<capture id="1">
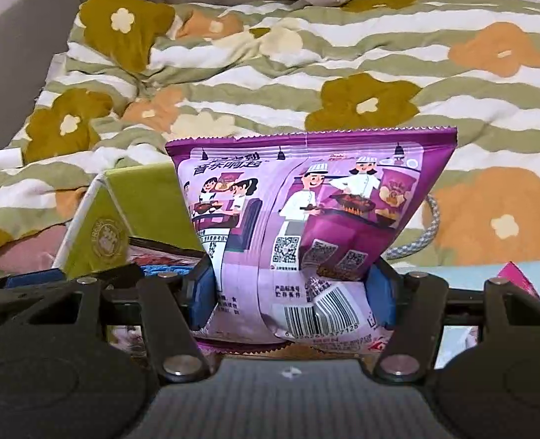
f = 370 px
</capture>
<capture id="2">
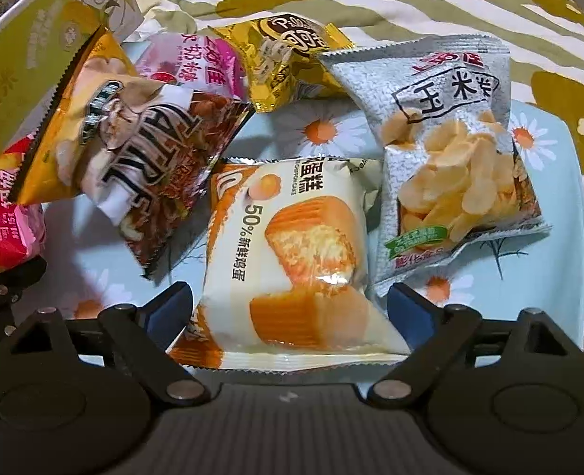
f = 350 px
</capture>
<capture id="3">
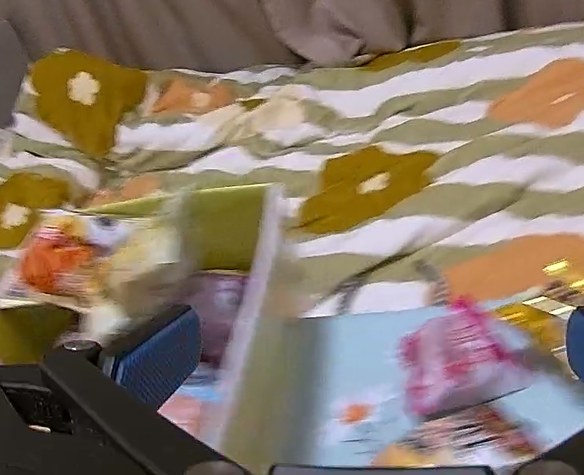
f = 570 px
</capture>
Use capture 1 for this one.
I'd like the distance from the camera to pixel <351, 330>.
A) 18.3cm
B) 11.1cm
B
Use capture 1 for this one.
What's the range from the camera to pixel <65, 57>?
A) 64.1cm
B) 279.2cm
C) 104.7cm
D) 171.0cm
C
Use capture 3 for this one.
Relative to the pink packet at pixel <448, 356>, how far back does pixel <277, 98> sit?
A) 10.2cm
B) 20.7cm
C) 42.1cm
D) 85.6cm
D
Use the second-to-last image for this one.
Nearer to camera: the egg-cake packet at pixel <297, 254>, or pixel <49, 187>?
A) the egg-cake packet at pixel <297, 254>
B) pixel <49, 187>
A
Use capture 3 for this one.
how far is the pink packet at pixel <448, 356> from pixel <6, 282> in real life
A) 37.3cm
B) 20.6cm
A
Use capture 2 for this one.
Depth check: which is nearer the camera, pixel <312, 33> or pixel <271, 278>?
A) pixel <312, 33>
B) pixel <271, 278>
B
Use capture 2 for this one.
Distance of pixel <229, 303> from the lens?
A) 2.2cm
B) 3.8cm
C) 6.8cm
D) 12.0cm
D
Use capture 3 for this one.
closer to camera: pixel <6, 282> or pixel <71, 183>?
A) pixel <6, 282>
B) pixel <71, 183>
A
